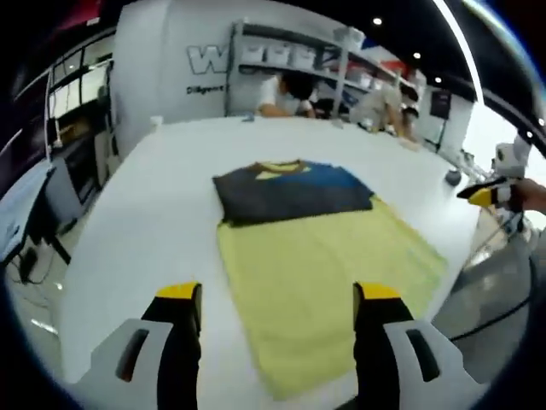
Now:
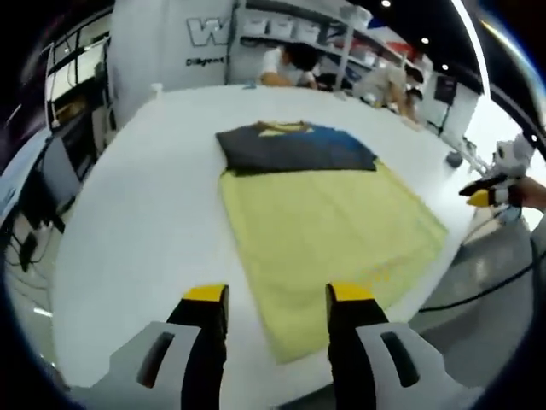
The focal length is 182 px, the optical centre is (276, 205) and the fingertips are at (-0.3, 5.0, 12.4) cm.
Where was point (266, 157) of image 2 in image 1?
[263, 205]
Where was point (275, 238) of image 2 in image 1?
[270, 292]
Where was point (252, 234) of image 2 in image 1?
[248, 288]
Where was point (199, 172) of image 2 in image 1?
[197, 221]
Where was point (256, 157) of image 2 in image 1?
[253, 206]
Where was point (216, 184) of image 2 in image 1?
[213, 234]
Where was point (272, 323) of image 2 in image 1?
[267, 365]
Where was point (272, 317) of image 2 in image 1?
[267, 360]
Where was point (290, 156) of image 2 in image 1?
[286, 203]
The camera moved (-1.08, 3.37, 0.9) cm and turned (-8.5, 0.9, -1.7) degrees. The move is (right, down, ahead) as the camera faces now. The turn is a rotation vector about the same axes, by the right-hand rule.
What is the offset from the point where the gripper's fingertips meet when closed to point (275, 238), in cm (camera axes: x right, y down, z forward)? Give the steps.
In image 1: (270, 292)
Lens distortion: too large to triangulate
Depth by eye ≈ 19.7 cm
Right of the camera ≈ -0.2 cm
Down from the camera ≈ 3.7 cm
Offset = (right, down, depth) - fingertips = (-0.2, 3.7, 19.7) - (-0.3, 5.0, 12.4) = (0.1, -1.3, 7.3) cm
Would closing now pinch that exact spot? no
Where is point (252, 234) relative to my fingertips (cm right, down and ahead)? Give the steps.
In image 1: (248, 288)
Lens distortion: too large to triangulate
Depth by eye ≈ 19.7 cm
Right of the camera = (x - centre x) * depth / focal length = (252 - 276) * 19.7 / 182 = -2.6 cm
Down from the camera = (y - centre y) * depth / focal length = (234 - 205) * 19.7 / 182 = 3.1 cm
Offset = (right, down, depth) - fingertips = (-2.6, 3.1, 19.7) - (-0.3, 5.0, 12.4) = (-2.3, -1.9, 7.3) cm
Would closing now pinch that exact spot? no
